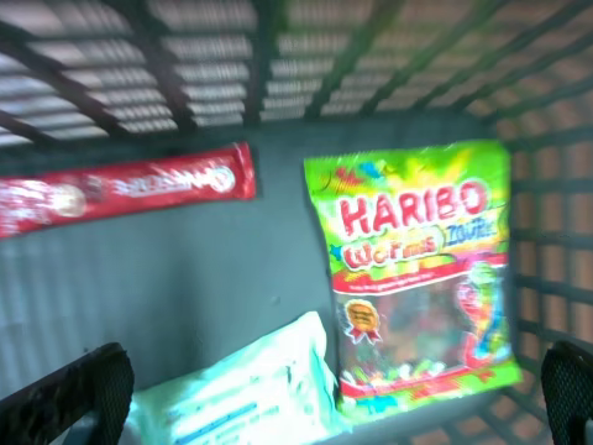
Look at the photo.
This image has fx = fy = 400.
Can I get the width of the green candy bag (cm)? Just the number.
12.5
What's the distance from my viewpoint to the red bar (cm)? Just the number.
22.4
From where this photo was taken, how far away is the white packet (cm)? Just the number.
24.8
